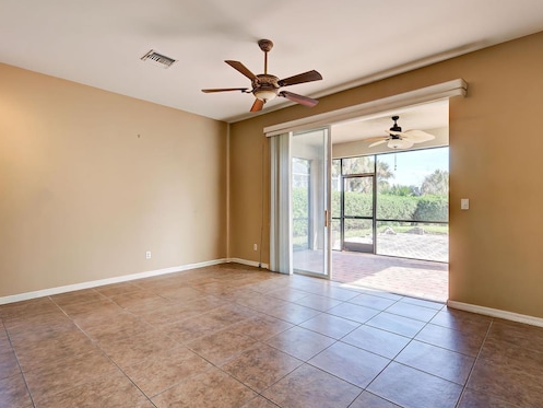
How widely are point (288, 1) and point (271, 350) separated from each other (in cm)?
301

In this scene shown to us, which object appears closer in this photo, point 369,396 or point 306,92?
point 369,396

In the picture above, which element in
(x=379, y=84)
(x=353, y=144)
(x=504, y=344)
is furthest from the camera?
(x=353, y=144)

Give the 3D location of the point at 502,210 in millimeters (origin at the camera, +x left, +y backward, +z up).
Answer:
(-2489, -3056, -71)

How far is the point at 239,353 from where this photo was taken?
8.09ft

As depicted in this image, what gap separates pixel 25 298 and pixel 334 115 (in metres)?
4.94

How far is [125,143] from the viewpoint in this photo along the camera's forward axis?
4.87 m

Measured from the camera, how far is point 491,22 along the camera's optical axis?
9.03ft

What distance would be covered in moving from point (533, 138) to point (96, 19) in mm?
4447

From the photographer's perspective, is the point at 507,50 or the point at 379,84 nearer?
the point at 507,50

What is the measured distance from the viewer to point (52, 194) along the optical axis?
419 cm

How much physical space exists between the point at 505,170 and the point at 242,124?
4552mm

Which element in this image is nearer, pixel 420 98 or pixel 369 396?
pixel 369 396

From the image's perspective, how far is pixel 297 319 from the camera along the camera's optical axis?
3.13m

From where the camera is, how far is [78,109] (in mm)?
4402

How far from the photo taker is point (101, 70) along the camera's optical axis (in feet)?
13.0

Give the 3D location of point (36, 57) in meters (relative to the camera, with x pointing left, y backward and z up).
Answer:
(2.78, -3.64, 1.74)

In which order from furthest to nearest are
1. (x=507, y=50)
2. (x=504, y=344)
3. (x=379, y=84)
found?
(x=379, y=84), (x=507, y=50), (x=504, y=344)

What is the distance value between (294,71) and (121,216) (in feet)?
11.4

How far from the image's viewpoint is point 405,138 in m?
5.50

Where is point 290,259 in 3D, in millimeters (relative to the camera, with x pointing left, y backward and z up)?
(-341, -5176, -986)

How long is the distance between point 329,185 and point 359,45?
2.07 meters

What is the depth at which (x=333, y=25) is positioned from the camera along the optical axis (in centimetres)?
288
